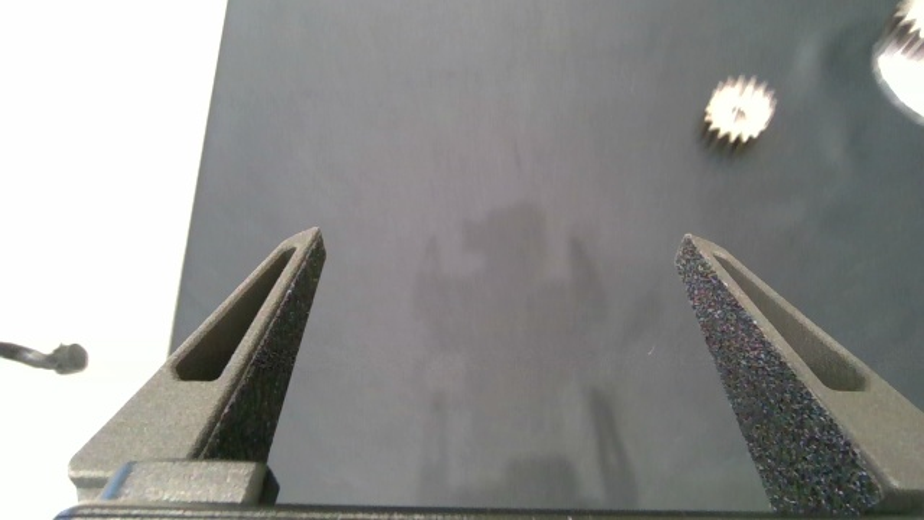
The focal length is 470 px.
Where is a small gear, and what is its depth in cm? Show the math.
Position in the image: (742, 103)
Edges: (710, 99), (767, 124)
Size in the image = sqrt((767 - 710)^2 + (124 - 99)^2) = 62 px
Actual size: about 4.2 cm
Depth = focal length * actual size / size in the image = 470 * 4.2 / 62 = 31.8 cm
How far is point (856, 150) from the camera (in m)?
0.331
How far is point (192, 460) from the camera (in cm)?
6.4
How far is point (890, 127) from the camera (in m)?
0.333
